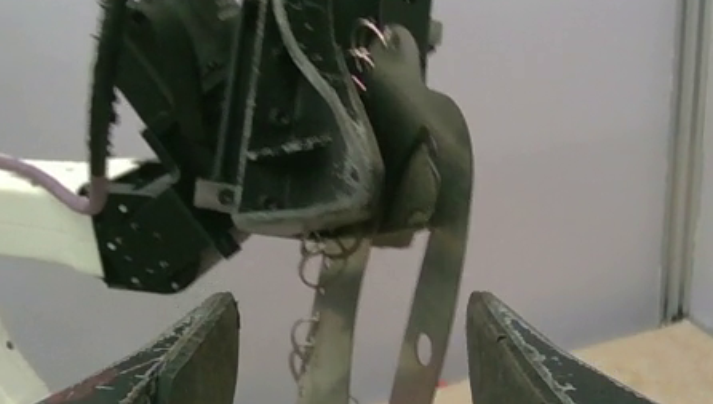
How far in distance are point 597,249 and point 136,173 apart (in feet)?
2.425

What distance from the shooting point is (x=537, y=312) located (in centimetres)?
95.3

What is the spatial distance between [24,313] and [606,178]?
2.411 feet

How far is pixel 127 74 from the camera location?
1.114 feet

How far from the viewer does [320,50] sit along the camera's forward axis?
0.705 ft

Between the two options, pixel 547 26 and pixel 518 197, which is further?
pixel 518 197

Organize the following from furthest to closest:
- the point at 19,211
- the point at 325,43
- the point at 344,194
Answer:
the point at 19,211, the point at 325,43, the point at 344,194

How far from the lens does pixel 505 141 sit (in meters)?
0.860

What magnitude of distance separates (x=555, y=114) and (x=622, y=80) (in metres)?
0.102

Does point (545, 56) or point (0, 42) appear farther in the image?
point (545, 56)

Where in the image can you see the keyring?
[437,286]

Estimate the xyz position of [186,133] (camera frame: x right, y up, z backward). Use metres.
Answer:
(-0.082, 0.033, -0.336)

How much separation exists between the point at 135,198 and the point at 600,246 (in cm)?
75.5

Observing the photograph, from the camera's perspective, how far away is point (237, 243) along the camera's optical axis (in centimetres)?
36.2

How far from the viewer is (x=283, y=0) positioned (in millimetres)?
228

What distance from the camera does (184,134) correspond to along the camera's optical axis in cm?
33.7

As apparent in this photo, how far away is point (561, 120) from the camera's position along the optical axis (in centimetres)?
87.5

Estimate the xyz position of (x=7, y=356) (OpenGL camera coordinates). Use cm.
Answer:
(-24.9, -11.1, -49.4)
